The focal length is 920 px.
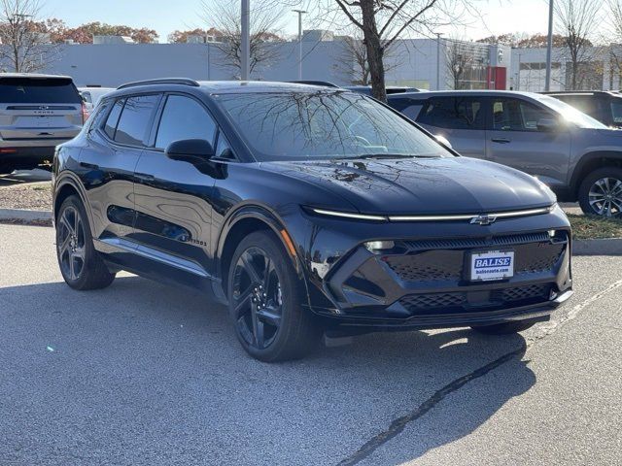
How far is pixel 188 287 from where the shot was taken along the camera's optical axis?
6.47 m

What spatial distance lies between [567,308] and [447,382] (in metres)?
2.23

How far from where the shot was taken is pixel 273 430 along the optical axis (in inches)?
182

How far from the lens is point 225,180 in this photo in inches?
238

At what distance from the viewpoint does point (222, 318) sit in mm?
7074

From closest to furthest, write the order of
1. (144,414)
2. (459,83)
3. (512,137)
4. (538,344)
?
(144,414)
(538,344)
(512,137)
(459,83)

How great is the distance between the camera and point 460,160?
6.45 meters

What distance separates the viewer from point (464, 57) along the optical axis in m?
59.2

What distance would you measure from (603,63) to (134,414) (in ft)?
133

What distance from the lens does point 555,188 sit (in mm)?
12523

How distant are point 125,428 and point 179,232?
209 cm

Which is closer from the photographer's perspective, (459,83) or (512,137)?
(512,137)

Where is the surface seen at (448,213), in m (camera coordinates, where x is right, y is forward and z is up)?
(0.78, 5.23, 0.11)

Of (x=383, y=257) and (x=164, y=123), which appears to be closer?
(x=383, y=257)

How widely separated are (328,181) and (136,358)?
1.73 meters

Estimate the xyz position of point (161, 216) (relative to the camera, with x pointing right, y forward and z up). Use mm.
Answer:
(-1082, 6707, 123)

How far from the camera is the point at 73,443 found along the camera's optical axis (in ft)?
14.8

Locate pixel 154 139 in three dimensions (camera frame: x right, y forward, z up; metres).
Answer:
(-1.19, 7.04, 0.71)

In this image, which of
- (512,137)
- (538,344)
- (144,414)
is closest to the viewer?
(144,414)

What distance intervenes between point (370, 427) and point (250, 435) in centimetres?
61

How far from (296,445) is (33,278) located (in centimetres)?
499

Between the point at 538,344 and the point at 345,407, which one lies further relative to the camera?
the point at 538,344

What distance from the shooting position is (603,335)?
6.39 metres
